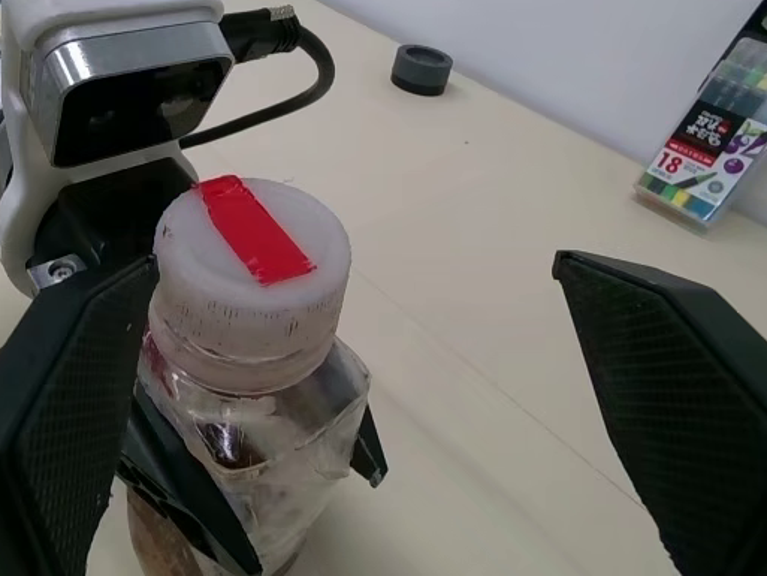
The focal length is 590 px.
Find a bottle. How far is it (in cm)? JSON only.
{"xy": [248, 370], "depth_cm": 11.7}
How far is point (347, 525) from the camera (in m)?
0.25
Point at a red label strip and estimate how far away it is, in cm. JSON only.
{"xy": [257, 240], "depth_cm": 12.2}
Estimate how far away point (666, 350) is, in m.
0.07
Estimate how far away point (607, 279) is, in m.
0.09
